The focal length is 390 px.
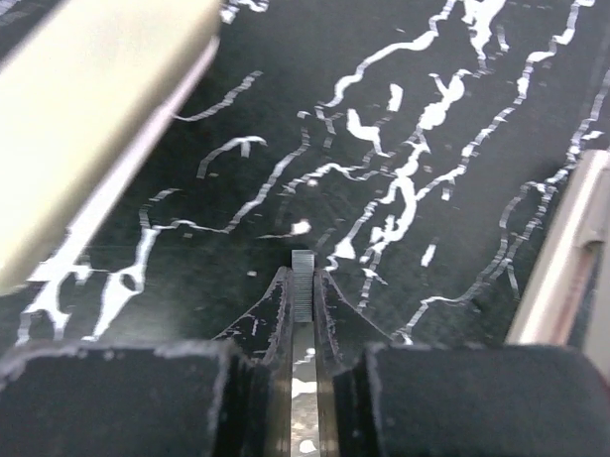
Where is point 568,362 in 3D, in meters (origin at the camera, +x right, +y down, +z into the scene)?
(0.023, 0.012, 0.033)

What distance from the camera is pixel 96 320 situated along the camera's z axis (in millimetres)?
136

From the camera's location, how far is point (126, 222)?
13.7cm

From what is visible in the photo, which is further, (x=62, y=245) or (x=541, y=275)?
(x=541, y=275)

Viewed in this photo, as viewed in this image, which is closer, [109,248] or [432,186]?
[109,248]

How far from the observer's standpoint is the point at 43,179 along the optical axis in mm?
86

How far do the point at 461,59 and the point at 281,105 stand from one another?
0.284 feet

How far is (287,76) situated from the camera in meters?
0.151

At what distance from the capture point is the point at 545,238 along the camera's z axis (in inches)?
7.41

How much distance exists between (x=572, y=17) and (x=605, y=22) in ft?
0.070

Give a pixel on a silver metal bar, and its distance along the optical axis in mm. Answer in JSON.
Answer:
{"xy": [575, 256], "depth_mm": 179}

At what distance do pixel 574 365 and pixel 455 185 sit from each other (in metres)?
0.151

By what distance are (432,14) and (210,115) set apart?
0.106m

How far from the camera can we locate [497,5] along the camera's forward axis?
0.576 ft

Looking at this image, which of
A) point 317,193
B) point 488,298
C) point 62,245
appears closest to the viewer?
point 62,245

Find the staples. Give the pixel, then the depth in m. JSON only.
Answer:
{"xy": [303, 262], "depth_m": 0.153}

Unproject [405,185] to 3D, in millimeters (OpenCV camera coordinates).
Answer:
(43, -18, 166)

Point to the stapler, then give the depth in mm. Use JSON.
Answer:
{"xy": [82, 116], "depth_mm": 90}

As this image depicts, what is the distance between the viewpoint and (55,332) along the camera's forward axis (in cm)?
13.3

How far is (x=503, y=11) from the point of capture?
177 mm
